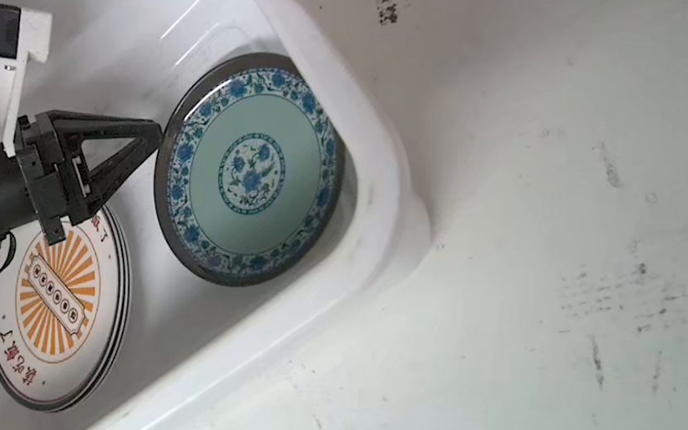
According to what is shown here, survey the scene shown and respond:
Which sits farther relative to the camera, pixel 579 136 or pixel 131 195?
pixel 131 195

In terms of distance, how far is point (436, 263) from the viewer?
34.3 cm

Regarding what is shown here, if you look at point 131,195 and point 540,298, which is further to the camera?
point 131,195

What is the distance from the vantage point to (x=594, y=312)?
31.4 cm

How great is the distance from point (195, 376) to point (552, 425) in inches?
7.00

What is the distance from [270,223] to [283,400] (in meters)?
0.104

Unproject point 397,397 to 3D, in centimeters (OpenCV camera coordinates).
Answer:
(2.4, 9.3, 34.1)

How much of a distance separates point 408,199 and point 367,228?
1.6 cm

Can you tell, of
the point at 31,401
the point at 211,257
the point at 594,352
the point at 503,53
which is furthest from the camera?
the point at 31,401

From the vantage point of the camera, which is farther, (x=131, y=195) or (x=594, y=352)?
(x=131, y=195)

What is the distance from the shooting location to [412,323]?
0.343 m

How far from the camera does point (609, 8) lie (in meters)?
0.329

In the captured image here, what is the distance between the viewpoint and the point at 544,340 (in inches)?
12.60

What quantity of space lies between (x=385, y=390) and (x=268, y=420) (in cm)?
7.8

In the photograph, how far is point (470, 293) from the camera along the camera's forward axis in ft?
1.098

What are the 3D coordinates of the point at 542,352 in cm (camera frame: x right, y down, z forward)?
(8.8, 6.1, 32.0)

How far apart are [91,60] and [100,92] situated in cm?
3.4

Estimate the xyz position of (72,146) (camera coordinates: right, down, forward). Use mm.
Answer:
(-174, -41, 334)

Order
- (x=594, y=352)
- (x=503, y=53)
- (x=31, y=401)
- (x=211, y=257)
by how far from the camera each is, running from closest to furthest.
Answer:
(x=594, y=352) → (x=503, y=53) → (x=211, y=257) → (x=31, y=401)

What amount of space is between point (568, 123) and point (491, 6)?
0.075 m

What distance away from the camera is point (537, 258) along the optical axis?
12.83 inches

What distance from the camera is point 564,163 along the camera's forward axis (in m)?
0.327

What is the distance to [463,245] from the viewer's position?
1.114ft
